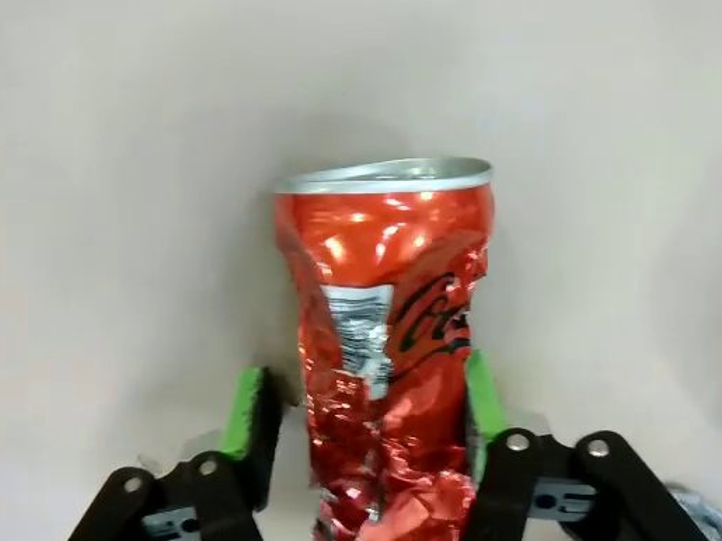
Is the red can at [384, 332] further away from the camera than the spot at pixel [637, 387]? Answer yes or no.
no
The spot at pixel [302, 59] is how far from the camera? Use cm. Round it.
14 cm
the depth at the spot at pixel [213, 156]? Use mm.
141 mm
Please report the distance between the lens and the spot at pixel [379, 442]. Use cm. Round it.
12 cm
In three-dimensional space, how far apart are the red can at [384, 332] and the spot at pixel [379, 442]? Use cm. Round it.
3 cm
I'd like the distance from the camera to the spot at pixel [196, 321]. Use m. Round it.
0.15 m
